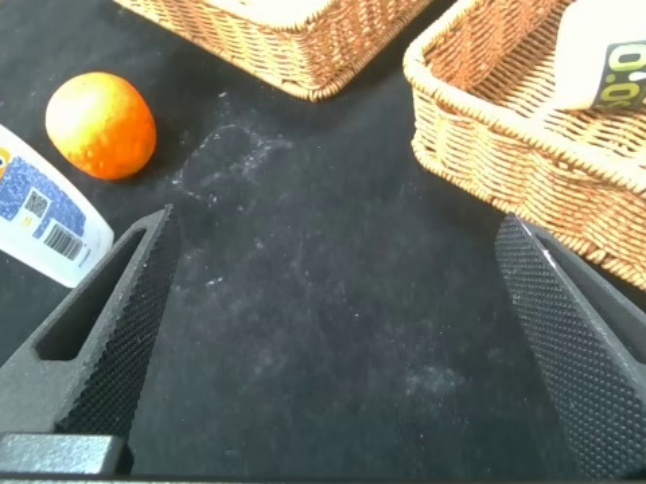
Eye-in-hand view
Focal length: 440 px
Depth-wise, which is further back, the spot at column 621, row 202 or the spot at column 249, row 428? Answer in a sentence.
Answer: Looking at the spot at column 621, row 202 and the spot at column 249, row 428, the one further back is the spot at column 249, row 428.
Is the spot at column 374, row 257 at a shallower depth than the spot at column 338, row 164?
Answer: yes
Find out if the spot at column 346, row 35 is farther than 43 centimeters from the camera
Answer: no
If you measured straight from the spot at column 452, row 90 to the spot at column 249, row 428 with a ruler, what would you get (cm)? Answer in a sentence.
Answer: distance from the spot at column 452, row 90 to the spot at column 249, row 428 is roughly 19.7 centimeters
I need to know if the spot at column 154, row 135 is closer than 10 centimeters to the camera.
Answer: no
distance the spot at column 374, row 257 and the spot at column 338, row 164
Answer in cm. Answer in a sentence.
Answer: The spot at column 338, row 164 lies at a distance from the spot at column 374, row 257 of about 7.7 centimeters.
